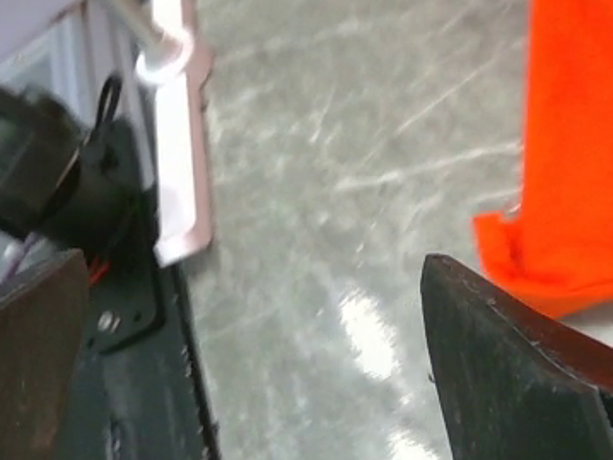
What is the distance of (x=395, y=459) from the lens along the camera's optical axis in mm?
340

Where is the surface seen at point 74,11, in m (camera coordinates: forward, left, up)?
(0.662, 0.238, 0.224)

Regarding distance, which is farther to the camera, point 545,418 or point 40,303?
point 40,303

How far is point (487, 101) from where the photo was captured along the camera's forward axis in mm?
402

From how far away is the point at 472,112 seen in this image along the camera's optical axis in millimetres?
405

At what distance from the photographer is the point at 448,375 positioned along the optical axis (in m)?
0.13

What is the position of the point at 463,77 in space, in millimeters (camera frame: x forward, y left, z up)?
(418, -98, 95)

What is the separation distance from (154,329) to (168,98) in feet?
0.59

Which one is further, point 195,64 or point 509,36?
point 195,64

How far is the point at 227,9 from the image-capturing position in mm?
559

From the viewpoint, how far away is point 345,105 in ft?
1.48

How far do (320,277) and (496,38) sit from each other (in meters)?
0.19

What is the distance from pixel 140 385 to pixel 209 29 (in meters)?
0.30

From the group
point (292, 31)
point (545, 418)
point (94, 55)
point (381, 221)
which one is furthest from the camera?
point (94, 55)

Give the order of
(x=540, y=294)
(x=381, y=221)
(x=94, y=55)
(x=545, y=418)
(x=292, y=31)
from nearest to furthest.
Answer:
(x=545, y=418) → (x=540, y=294) → (x=381, y=221) → (x=292, y=31) → (x=94, y=55)

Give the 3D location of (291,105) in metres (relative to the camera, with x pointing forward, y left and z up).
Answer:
(0.475, 0.011, 0.089)

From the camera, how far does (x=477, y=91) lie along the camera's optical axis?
0.41 m

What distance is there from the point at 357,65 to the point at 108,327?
0.25 meters

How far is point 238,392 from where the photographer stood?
15.63 inches

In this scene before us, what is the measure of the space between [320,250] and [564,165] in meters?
0.15

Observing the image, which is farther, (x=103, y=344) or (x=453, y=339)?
(x=103, y=344)

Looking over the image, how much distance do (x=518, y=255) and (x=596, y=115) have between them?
0.09 m

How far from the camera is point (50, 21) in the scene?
67.4 cm
